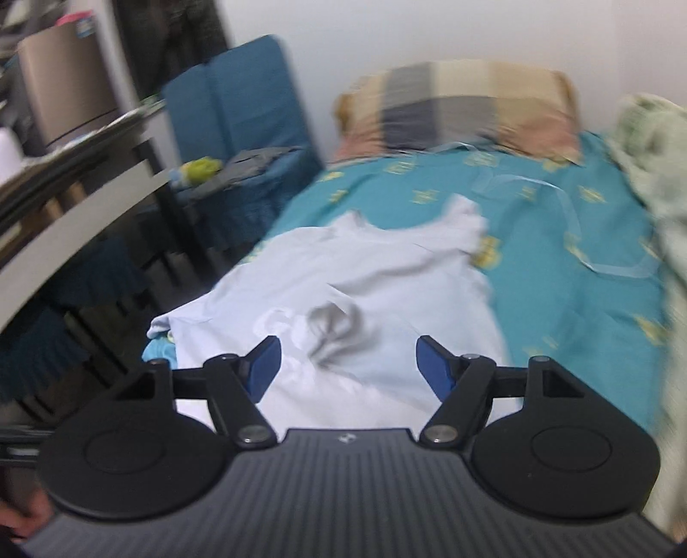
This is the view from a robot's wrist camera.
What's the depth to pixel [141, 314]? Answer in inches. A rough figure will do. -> 51
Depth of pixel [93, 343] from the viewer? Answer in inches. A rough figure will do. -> 35
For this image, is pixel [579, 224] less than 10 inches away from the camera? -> no
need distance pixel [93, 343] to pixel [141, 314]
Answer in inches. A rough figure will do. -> 16
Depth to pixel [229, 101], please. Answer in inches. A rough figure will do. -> 46
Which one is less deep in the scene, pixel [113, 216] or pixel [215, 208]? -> pixel [113, 216]
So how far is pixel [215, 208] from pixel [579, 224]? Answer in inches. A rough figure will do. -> 41
